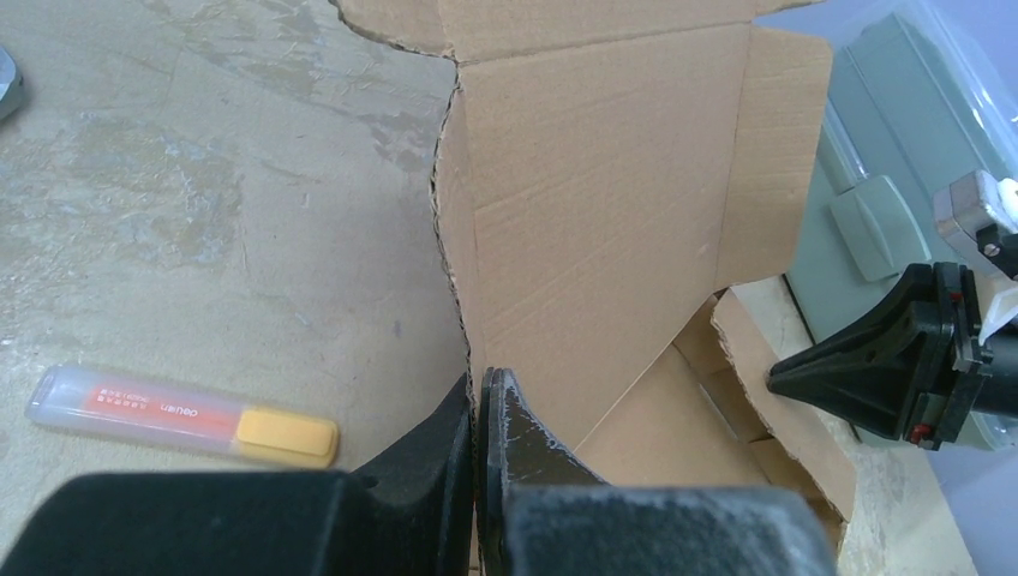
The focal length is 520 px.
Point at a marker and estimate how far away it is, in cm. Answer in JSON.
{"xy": [90, 401], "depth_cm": 20.4}
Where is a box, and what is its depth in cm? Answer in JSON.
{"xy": [627, 144], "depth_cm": 21.1}
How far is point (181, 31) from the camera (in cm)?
29.9
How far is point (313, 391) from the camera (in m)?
0.264
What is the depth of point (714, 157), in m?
0.297
